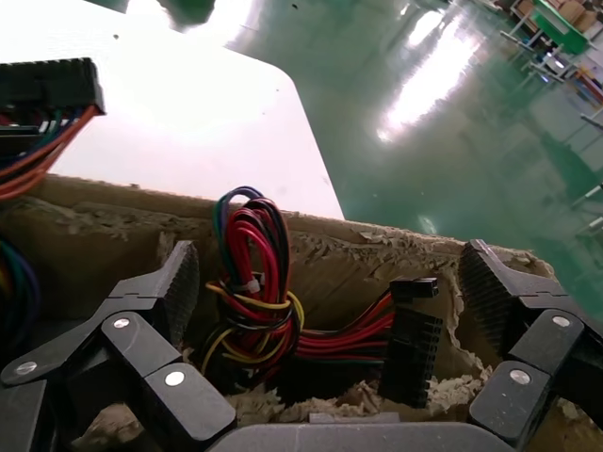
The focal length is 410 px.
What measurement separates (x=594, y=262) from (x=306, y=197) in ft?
10.586

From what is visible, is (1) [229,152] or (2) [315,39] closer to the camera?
(1) [229,152]

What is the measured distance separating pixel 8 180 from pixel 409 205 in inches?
84.78

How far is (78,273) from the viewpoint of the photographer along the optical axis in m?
0.185

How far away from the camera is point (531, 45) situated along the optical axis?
247.20 inches

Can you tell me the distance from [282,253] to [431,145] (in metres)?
2.740

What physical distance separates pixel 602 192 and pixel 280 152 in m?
4.467

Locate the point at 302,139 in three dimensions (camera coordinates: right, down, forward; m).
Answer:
(0.002, -0.152, 0.729)

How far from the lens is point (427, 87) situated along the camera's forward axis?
331.6 centimetres

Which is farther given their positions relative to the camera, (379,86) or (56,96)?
(379,86)

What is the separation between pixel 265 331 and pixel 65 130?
114 mm

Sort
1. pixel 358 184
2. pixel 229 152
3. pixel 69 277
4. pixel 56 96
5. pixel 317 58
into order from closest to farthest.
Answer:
pixel 56 96, pixel 69 277, pixel 229 152, pixel 358 184, pixel 317 58

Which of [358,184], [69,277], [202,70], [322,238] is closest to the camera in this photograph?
[69,277]

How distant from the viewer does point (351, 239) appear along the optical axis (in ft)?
0.751

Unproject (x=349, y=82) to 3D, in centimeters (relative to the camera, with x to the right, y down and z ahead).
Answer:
(30.3, -91.9, 263.7)

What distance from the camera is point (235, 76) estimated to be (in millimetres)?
745

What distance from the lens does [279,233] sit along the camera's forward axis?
0.580 feet

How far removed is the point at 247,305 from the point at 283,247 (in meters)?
0.029

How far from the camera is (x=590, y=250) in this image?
3.105 m

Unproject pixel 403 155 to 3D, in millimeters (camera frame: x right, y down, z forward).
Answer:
(606, -416, 2449)

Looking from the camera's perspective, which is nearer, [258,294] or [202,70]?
[258,294]

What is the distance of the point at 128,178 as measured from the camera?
0.496 metres

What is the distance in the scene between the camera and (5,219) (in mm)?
153
